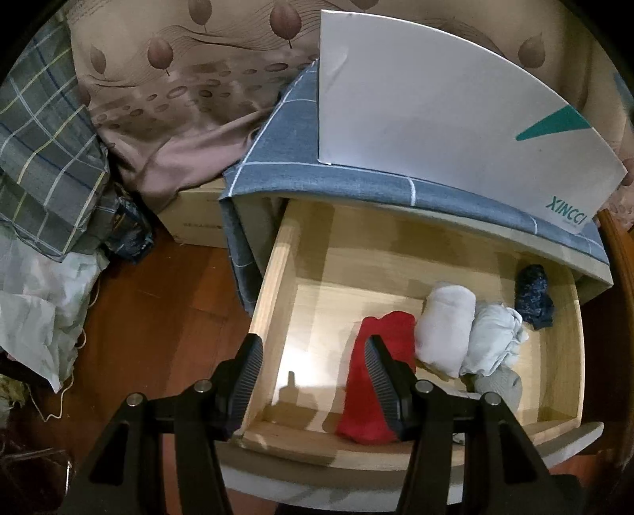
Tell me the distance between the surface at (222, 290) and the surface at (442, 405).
65.0 cm.

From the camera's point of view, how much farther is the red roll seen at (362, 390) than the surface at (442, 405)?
13.2 cm.

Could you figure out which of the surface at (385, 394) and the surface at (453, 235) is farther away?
The surface at (453, 235).

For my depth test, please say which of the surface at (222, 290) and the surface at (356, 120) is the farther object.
The surface at (222, 290).

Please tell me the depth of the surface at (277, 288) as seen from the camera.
20.2 cm.

